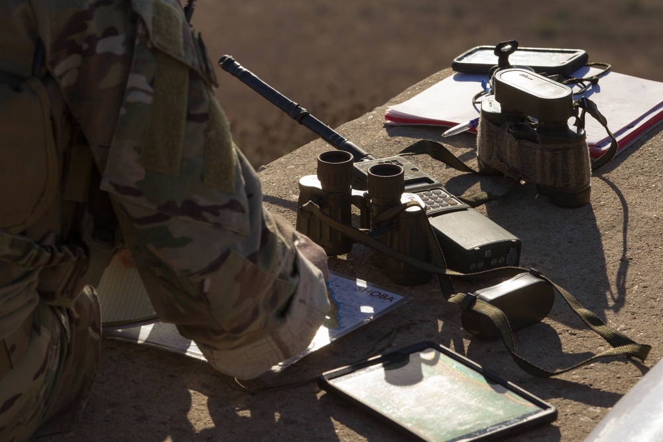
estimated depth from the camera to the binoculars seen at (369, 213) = 1.6 metres
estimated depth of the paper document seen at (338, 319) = 1.4 metres
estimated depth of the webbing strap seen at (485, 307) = 1.4 metres
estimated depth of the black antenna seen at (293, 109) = 1.8 metres
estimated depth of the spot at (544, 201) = 1.7 metres
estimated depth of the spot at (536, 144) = 1.7 metres
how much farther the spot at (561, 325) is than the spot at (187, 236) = 0.3 metres
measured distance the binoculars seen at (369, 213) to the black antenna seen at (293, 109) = 0.3 metres
